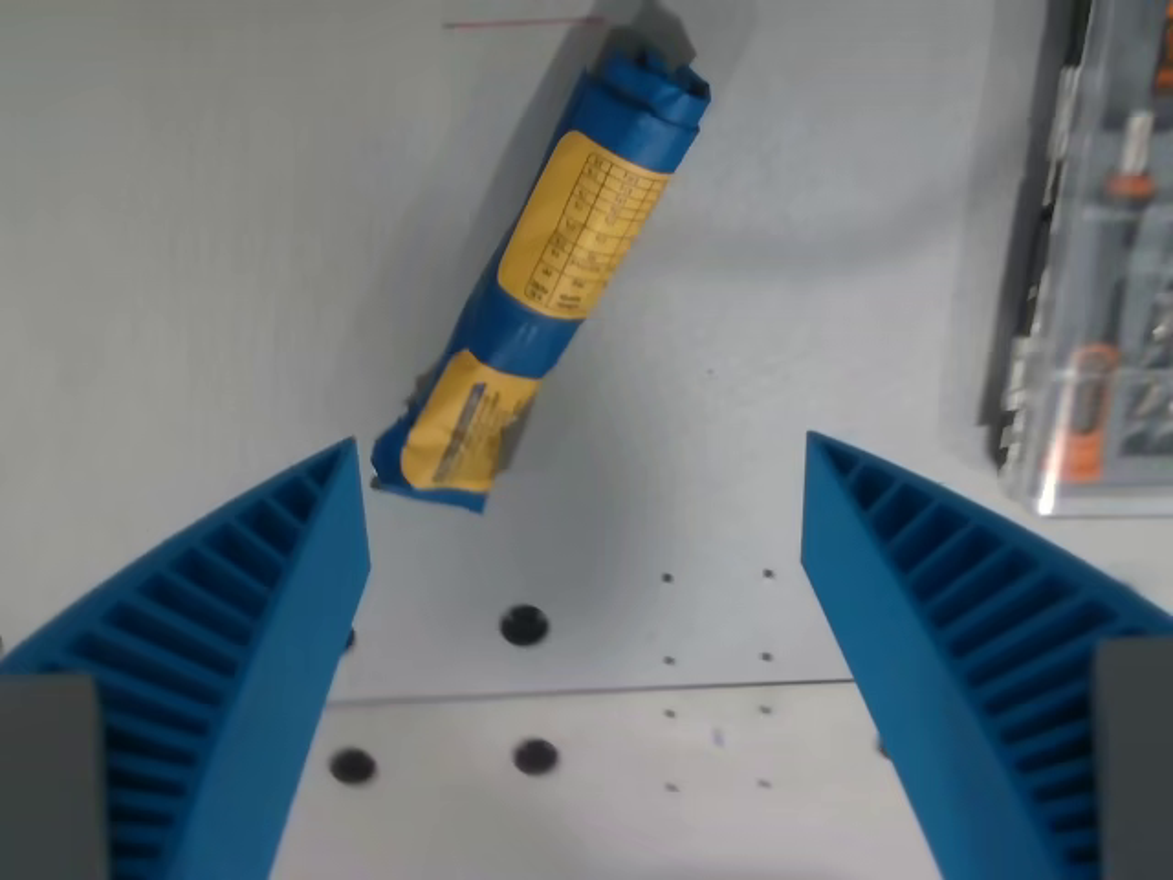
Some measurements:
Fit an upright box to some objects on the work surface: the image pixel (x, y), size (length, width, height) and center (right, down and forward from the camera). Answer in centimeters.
blue rolled plastic pouch: [625, 127]; [14.9, 3.6, 3.5]; [-1.6, -4.5, 33.1] cm

